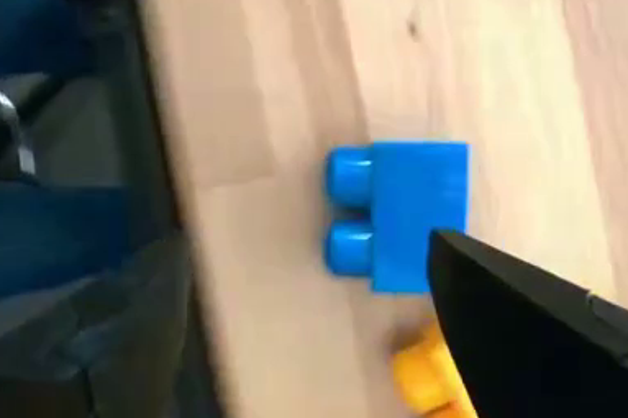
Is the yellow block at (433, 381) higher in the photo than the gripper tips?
No.
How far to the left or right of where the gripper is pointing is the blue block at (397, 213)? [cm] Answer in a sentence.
The left/right displacement of the blue block at (397, 213) relative to the tool tip is 4.4cm right.
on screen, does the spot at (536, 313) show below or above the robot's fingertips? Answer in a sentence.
The spot at (536, 313) appears below the robot's fingertips in the photo.
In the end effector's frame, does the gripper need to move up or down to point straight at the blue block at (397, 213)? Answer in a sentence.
In the tool frame, the vertical direction toward the blue block at (397, 213) is down.
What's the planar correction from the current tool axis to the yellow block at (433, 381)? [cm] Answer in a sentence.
In the gripper's own frame, pointing the fingers straight at the yellow block at (433, 381) calls for a shift of 6.0cm right and 10.5cm down.
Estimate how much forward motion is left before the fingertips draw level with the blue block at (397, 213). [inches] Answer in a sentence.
The approach-axis offset between the TCP and the blue block at (397, 213) is 4.0in.
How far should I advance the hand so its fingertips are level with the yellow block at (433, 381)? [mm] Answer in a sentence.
The remaining forward travel before the fingers are even with the yellow block at (433, 381) is 80mm.
